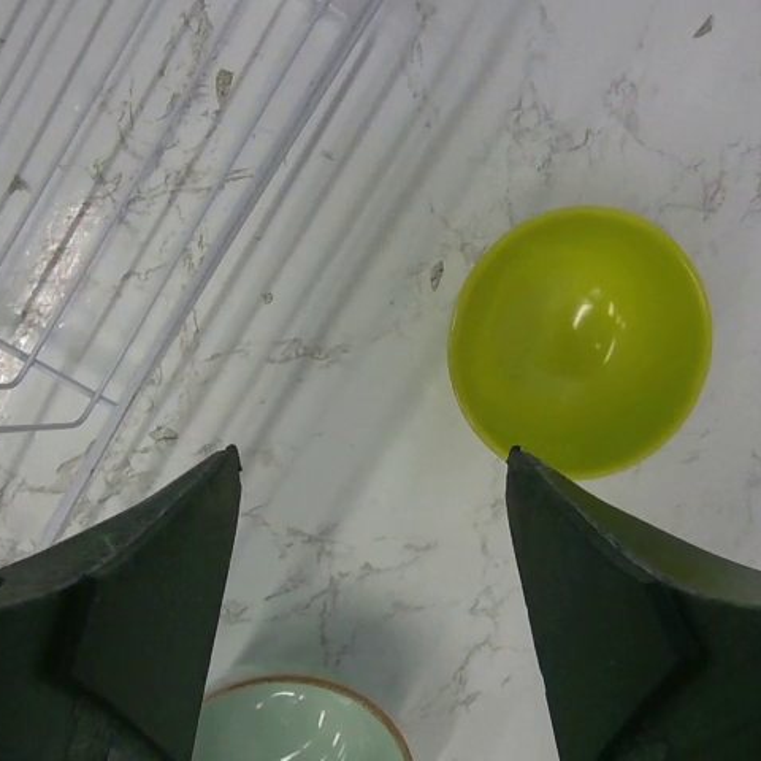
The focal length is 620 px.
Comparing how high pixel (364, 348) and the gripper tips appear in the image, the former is higher.
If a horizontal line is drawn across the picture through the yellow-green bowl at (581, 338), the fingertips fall below it.
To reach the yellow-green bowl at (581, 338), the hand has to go right.
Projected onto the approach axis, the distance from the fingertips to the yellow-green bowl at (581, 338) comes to 0.125m.
